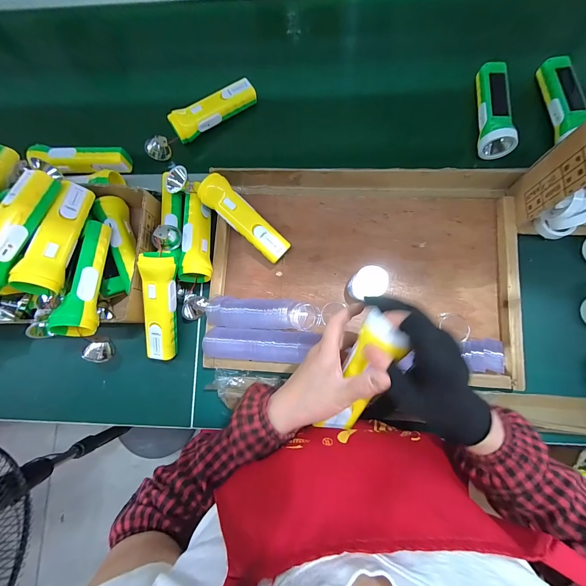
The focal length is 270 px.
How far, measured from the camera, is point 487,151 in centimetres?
46.8

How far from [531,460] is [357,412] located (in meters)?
0.16

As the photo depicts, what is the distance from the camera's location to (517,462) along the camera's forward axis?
25.2 centimetres

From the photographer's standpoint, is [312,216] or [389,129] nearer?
[312,216]

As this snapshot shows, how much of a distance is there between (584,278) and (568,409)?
0.682ft

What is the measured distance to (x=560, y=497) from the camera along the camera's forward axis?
253 millimetres

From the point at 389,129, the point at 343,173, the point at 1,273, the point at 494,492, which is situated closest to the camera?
the point at 494,492

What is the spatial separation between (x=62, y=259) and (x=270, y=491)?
15.27 inches

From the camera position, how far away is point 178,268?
16.26 inches

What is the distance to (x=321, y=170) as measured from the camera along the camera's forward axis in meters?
0.44

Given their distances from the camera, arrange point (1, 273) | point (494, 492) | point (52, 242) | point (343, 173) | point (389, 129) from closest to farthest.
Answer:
point (494, 492) < point (1, 273) < point (52, 242) < point (343, 173) < point (389, 129)

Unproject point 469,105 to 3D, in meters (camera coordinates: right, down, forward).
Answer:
(0.333, -0.353, 0.513)

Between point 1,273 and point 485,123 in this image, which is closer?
point 1,273

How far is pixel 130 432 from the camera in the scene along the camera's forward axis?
1.16m

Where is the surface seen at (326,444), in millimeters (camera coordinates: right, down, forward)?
(32, 145, 262)

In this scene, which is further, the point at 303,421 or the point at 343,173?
the point at 343,173

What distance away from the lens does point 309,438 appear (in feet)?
0.90

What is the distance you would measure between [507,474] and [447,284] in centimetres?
26.9

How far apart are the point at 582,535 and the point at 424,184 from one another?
1.464ft

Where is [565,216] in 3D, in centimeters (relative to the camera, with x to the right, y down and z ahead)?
(39.3, -11.1, 39.3)

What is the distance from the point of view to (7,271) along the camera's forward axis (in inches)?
13.10

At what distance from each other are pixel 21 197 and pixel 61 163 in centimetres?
18.4

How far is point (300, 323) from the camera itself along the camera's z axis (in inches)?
17.10
